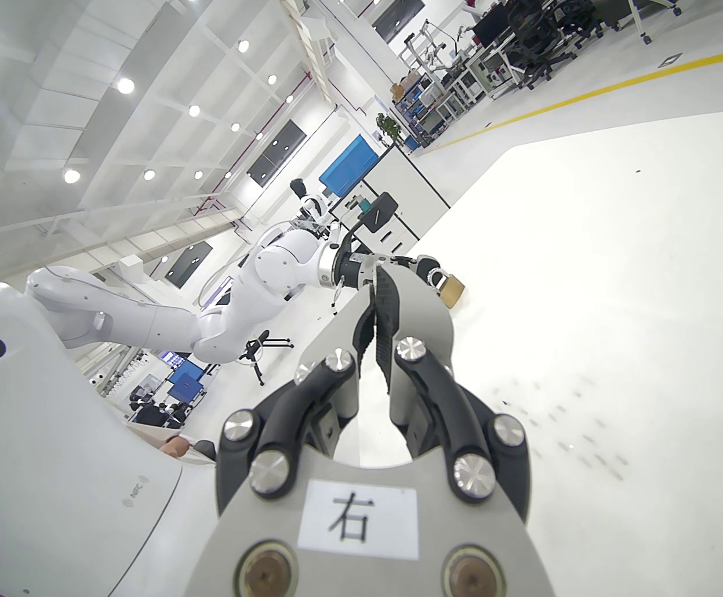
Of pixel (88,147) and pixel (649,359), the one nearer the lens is pixel (649,359).
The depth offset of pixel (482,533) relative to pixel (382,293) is -6.6 cm.
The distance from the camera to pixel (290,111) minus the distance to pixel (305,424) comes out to 529.9 cm.
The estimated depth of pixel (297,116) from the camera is 542.6 cm.
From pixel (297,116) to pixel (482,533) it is 670.1 cm.
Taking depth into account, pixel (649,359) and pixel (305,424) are 24.7 cm apart.
